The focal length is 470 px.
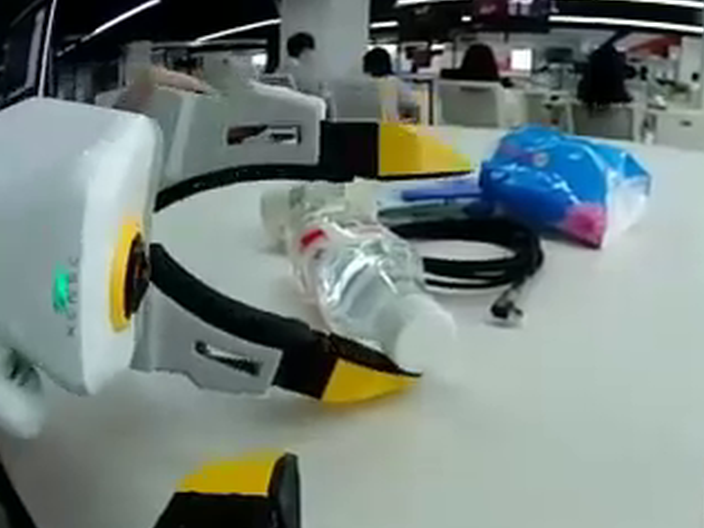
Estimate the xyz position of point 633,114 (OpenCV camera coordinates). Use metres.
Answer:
(1.656, -0.926, 2.388)

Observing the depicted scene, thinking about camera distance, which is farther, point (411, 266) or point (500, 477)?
point (411, 266)

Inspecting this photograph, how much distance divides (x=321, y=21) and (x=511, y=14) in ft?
10.297

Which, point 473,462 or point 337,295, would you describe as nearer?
point 473,462

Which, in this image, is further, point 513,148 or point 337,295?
point 513,148

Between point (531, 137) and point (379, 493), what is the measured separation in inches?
14.49

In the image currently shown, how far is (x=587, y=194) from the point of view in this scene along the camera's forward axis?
35.7 cm

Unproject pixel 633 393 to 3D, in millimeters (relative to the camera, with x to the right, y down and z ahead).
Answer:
(131, 64, 191)

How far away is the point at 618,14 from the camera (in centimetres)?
461.4

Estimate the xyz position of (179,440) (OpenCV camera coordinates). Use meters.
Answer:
(-0.086, 0.079, 0.202)

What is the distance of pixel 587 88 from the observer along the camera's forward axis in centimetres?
253.2

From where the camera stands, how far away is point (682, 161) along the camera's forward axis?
75.7cm

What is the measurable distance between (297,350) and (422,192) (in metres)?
0.343

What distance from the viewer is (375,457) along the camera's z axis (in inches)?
7.20

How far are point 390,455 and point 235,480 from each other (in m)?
0.097

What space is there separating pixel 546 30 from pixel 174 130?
4.083 meters

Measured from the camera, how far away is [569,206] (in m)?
0.363

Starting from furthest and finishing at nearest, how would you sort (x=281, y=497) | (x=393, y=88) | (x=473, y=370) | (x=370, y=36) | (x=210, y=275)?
(x=370, y=36) > (x=393, y=88) > (x=210, y=275) > (x=473, y=370) > (x=281, y=497)

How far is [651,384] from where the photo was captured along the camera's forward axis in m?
0.193

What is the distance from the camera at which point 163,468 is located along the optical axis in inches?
7.21

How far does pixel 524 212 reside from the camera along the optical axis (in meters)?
0.396

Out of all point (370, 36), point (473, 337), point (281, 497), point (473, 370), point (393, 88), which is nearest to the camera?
point (281, 497)

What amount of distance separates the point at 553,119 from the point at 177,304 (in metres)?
3.362
